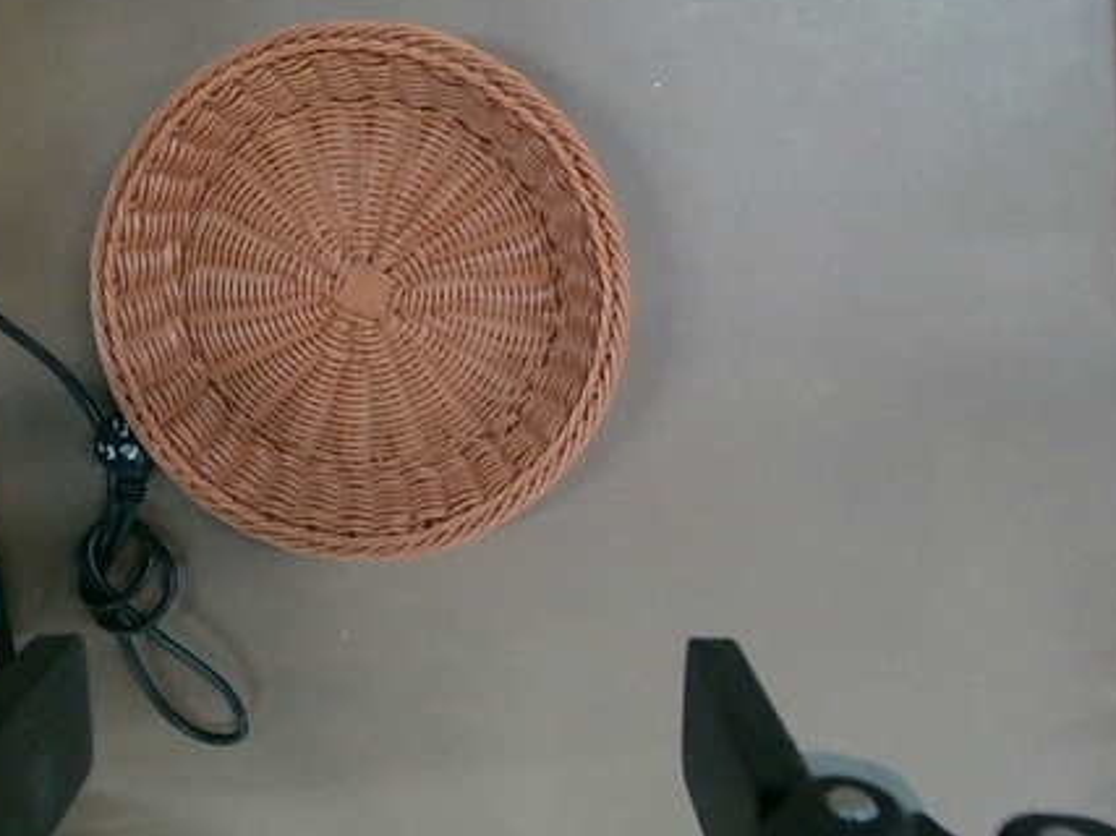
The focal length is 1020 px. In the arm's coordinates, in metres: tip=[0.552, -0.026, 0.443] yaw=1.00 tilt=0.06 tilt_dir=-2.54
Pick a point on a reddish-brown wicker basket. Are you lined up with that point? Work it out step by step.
Reddish-brown wicker basket: pixel (364, 288)
Going straight down, the gripper lands at: (485, 315)
Error right in the image ≈ -0.069 m
Error up in the image ≈ 0.016 m
Image right, in the arm's axes = (cos(yaw), sin(yaw)) = (cos(1.00), sin(1.00)) = (0.540, 0.841)
Image up, in the arm's axes = (-sin(yaw), cos(yaw)) = (-0.841, 0.540)
Move = error right × image right + error up × image up = -0.069 × (0.540, 0.841) + 0.016 × (-0.841, 0.540) = (-0.051, -0.049) m
New position = tip + move = (0.552, -0.026) + (-0.051, -0.049) = (0.501, -0.075) m
Distance to move = √((-0.051)² + (-0.049)²) = 0.071 m
Lined up (within 0.02 m)? 0.071 ≥ 0.02, so no
